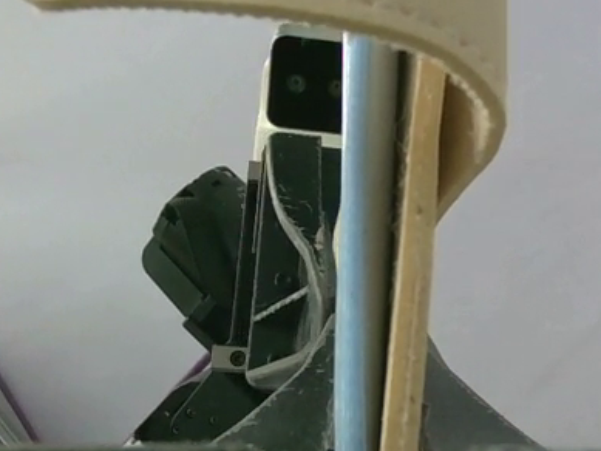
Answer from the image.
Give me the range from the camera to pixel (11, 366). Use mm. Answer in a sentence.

I'd estimate 780 mm.

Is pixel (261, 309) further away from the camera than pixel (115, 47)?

No.

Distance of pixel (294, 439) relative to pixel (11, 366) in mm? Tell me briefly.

About 780 mm apart.

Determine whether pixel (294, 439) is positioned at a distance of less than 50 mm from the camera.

No.

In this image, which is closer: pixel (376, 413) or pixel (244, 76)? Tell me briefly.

Should be pixel (376, 413).

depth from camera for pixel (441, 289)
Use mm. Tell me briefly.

Looks like 697 mm.

